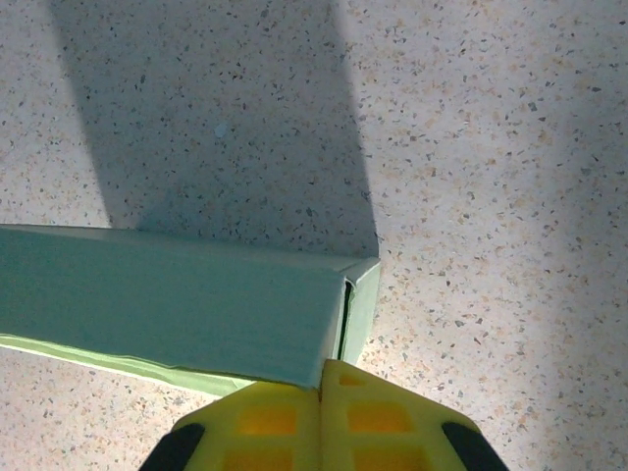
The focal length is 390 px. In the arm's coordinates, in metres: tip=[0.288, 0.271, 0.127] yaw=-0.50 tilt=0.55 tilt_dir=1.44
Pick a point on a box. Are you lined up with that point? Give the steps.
Box: at (177, 294)
Where the gripper would land: (364, 318)
Offset right in the picture ≈ -0.034 m
Offset up in the picture ≈ 0.021 m
Picture right, in the arm's axes = (cos(yaw), sin(yaw)) = (cos(-0.50), sin(-0.50)) = (0.878, -0.479)
Picture up, in the arm's axes = (-sin(yaw), cos(yaw)) = (0.479, 0.878)
Move = offset right × picture right + offset up × picture up = -0.034 × (0.878, -0.479) + 0.021 × (0.479, 0.878) = (-0.020, 0.035) m
Target = tip + move = (0.288, 0.271) + (-0.020, 0.035) = (0.268, 0.306) m
Length of the move = √((-0.020)² + 0.035²) = 0.040 m
Lined up (within 0.02 m)? 0.040 ≥ 0.02, so no
